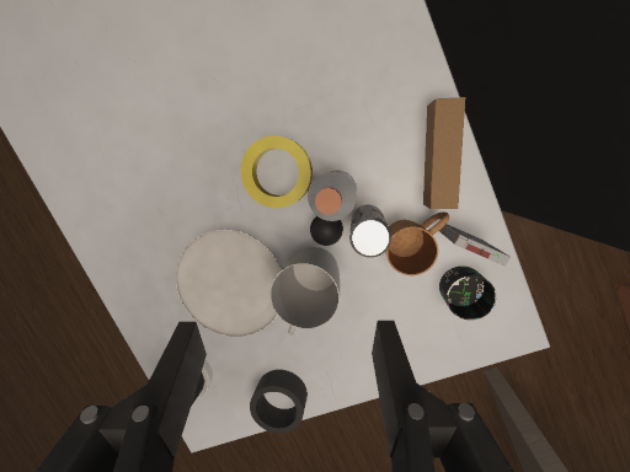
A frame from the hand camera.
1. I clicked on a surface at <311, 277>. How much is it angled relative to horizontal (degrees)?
0
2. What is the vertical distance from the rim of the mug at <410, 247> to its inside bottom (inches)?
3
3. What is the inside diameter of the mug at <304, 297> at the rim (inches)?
4
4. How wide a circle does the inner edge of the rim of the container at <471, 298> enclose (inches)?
3
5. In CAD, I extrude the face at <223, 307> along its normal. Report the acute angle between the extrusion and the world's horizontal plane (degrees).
90
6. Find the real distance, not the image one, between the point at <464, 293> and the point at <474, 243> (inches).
6
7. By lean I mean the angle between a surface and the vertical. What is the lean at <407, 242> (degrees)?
90
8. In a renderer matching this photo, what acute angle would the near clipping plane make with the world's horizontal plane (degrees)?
15
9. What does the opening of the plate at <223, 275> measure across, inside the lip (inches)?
8
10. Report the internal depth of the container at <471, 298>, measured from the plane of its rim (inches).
2
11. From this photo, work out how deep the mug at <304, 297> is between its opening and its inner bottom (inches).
5
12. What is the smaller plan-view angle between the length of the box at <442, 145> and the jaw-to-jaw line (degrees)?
88
